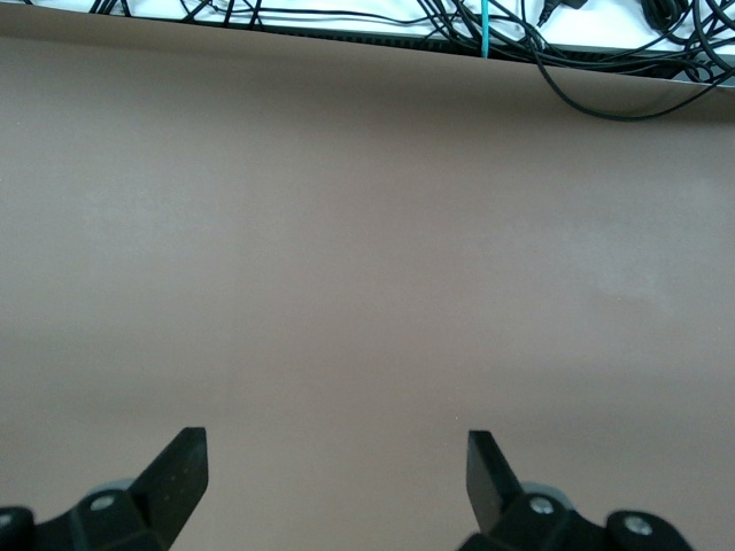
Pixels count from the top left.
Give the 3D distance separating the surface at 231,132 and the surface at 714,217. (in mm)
644
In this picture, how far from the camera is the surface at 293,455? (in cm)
57.1
